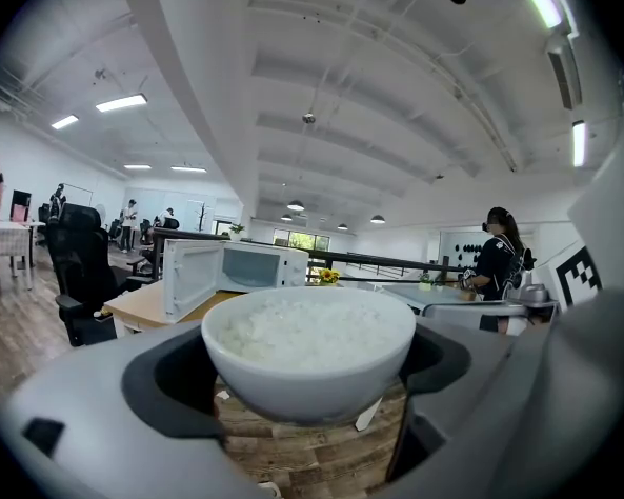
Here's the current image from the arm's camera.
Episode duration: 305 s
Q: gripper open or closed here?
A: The jaws are apart, with the bowl between them.
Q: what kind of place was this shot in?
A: It's a large white indoor workspace with a wood-look floor and ceiling lights.
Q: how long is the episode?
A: The episode is 305 s long.
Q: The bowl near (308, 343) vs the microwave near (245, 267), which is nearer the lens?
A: The bowl
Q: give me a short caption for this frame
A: A gripper's view of a white bowl of rice, with an open microwave behind it.
